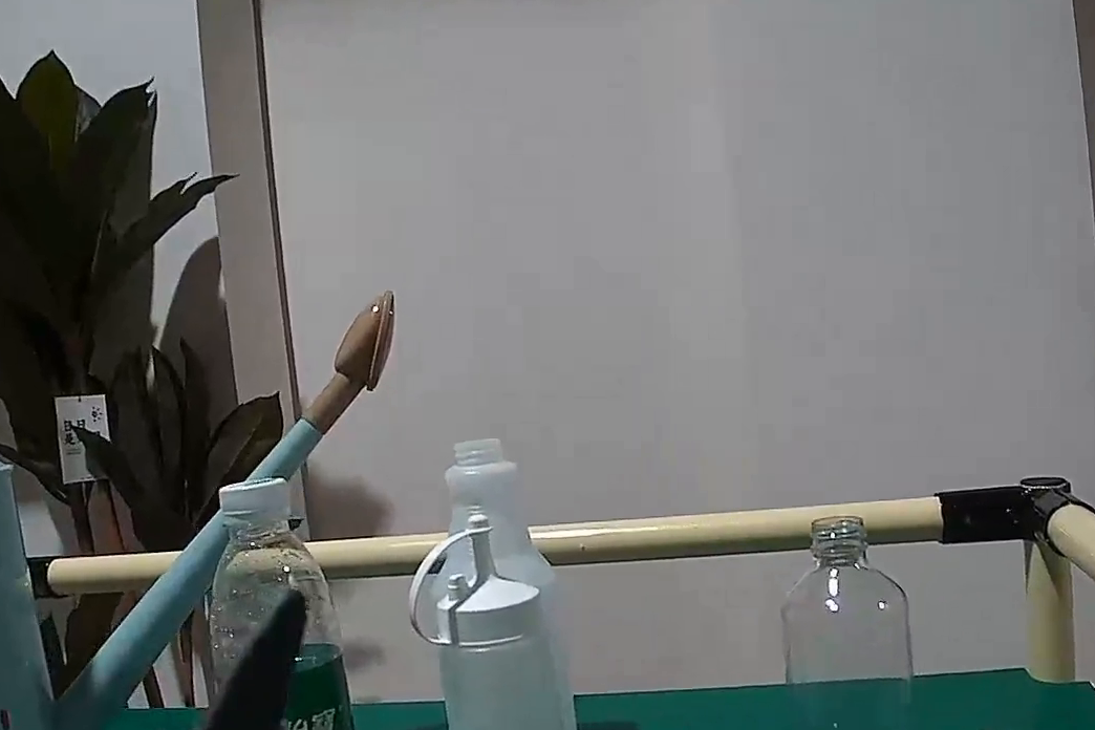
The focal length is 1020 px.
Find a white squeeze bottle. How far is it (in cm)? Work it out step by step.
Location: (487, 626)
Endpoints: (446, 702), (555, 676)
Apparent size = √((555 − 446)² + (702 − 676)²) = 112 px
Real size ≈ 5.0 cm
Distance from the camera = focal length × real size / apparent size = 1020 × 5.0 / 112 = 45.5 cm
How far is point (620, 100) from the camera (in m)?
1.65
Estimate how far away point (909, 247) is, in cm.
142.8
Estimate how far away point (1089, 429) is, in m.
1.42
